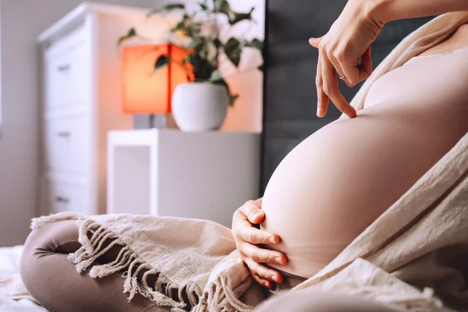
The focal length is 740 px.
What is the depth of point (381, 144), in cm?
117.2
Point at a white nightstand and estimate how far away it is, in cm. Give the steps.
Pixel: (182, 172)
Edge pixels: (108, 172), (259, 172)
Apparent size = 259 - 108 = 151 px
True size: about 43.1 cm
Distance from the camera = focal length * true size / apparent size = 740 * 43.1 / 151 = 211.2 cm
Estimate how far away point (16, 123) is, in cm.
278.0
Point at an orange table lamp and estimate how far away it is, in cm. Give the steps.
Pixel: (150, 79)
Edge pixels: (132, 113), (170, 44)
Apparent size = sqrt((170 - 132)^2 + (113 - 44)^2) = 79 px
True size: about 23.6 cm
Distance from the camera = focal length * true size / apparent size = 740 * 23.6 / 79 = 221.1 cm
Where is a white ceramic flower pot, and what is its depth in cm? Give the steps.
Pixel: (200, 106)
Edge pixels: (172, 108), (228, 103)
Apparent size = sqrt((228 - 172)^2 + (108 - 103)^2) = 56 px
True size: about 16.0 cm
Distance from the camera = focal length * true size / apparent size = 740 * 16.0 / 56 = 211.4 cm
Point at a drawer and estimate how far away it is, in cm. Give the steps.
Pixel: (67, 73)
Edge pixels: (61, 108), (80, 30)
Apparent size = sqrt((80 - 61)^2 + (108 - 30)^2) = 80 px
True size: about 27.0 cm
Distance from the camera = focal length * true size / apparent size = 740 * 27.0 / 80 = 249.8 cm
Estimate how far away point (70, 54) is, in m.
2.477
